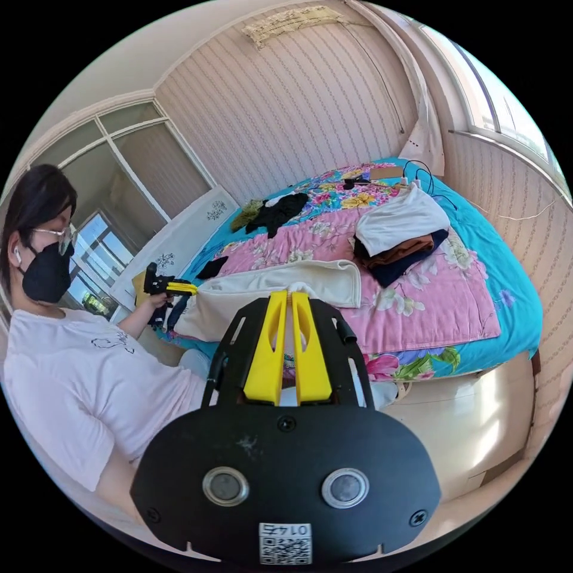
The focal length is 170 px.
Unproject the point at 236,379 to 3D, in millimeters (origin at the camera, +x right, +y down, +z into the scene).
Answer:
(-20, 36, 63)

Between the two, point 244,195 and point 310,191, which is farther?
point 244,195

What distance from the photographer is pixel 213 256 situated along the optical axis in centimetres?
164.3

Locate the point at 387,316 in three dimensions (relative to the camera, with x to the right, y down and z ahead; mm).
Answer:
(338, 82, 487)

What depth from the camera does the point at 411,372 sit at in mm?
397

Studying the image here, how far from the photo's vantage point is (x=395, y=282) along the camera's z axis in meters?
0.540

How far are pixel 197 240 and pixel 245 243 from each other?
937 mm

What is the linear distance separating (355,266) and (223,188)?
2.570 m

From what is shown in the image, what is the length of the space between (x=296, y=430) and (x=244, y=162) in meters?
2.711

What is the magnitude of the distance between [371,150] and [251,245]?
1.897m

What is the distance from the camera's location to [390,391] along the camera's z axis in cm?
65.1

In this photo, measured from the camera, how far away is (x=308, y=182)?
1810mm

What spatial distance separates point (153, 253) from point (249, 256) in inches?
45.87

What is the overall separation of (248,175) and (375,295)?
244.5 cm

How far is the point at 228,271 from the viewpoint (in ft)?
3.966

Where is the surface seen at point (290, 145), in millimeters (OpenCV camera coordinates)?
(79, -1841, 1654)

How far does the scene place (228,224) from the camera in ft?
6.924

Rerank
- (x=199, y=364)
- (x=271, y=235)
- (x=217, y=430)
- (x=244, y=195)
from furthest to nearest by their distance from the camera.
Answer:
(x=244, y=195)
(x=271, y=235)
(x=199, y=364)
(x=217, y=430)

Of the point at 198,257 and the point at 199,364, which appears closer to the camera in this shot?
the point at 199,364

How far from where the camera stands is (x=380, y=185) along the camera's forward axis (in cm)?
106.5

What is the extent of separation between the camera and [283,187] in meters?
2.144

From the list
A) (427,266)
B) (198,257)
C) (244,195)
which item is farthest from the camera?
(244,195)

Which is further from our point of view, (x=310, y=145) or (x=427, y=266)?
(x=310, y=145)
